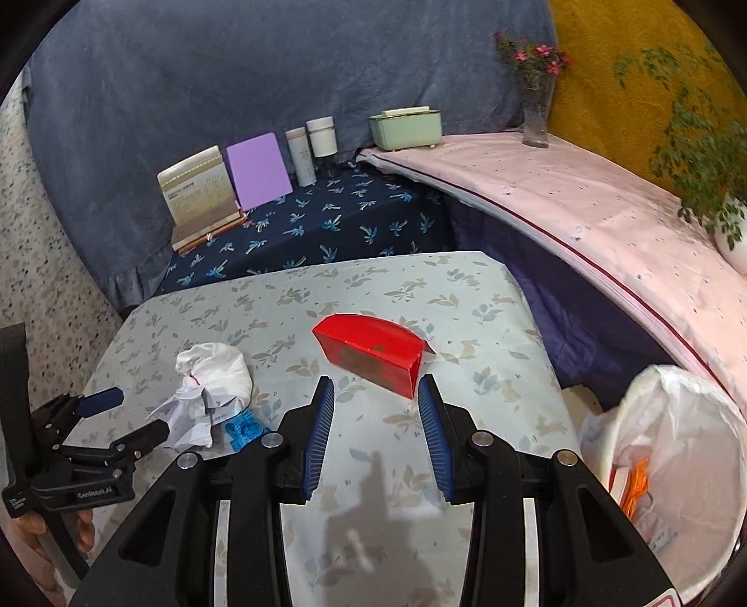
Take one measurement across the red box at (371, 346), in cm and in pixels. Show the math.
Actual span ≈ 5.3 cm
Edge pixels: (358, 375), (384, 319)
Span in the image = √((384 − 358)² + (375 − 319)²) = 62 px
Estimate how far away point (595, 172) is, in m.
0.534
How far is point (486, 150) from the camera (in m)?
0.686
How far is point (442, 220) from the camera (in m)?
0.711
